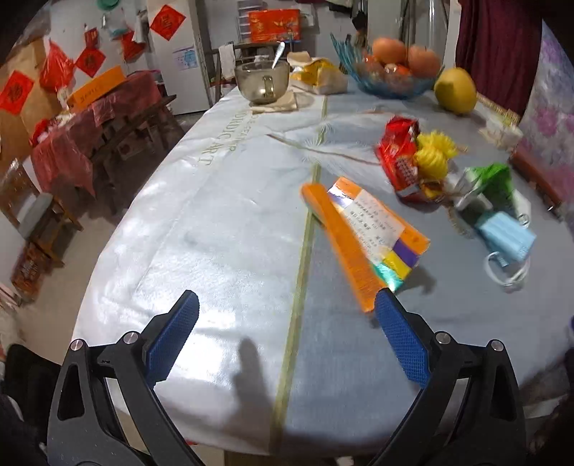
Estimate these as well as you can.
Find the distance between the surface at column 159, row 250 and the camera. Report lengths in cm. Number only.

17.9

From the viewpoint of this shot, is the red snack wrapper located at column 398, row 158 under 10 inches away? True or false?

true

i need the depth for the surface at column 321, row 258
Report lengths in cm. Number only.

16.9

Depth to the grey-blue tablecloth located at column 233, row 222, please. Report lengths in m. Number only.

0.195

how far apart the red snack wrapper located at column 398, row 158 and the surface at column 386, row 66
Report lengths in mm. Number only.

349

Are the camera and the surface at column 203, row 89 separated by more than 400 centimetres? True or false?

false

